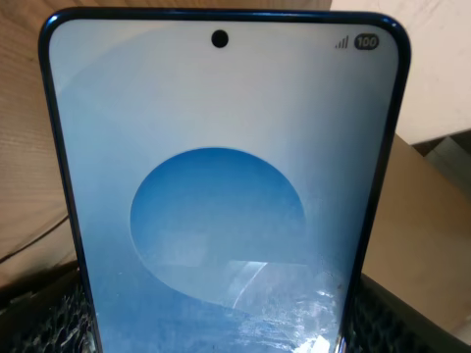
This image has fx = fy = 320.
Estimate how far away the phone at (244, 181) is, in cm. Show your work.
Actual size: about 7.5 cm
Endpoints: (63, 179), (380, 184)
Size in pixels = sqrt((380 - 63)^2 + (184 - 179)^2) = 317 px
Depth = focal length * actual size / size in pixels = 320 * 7.5 / 317 = 7.6 cm
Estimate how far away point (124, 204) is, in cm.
7.8
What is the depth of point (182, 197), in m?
0.08
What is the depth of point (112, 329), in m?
0.09
